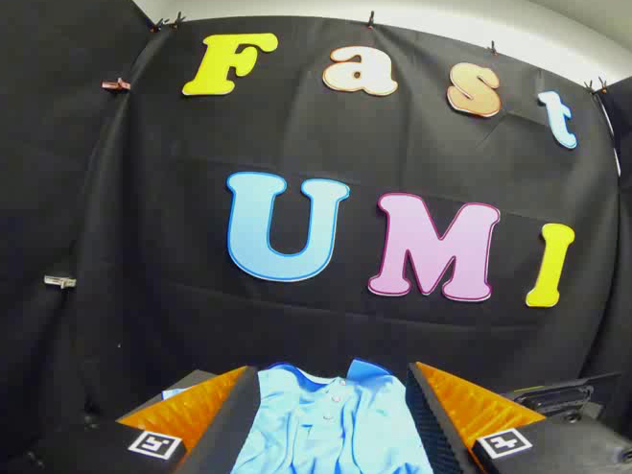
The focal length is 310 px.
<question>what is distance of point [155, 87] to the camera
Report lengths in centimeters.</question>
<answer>Estimated at 91.4 cm.</answer>
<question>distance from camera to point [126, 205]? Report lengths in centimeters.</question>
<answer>89.1 cm, roughly.</answer>
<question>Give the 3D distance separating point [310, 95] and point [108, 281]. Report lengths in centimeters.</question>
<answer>I'd say 94.1 cm.</answer>
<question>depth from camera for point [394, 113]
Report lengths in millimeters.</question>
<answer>Looks like 877 mm.</answer>
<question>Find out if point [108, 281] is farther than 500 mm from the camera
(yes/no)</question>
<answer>yes</answer>
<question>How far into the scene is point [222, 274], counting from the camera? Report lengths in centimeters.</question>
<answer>Its depth is about 85.1 cm.</answer>
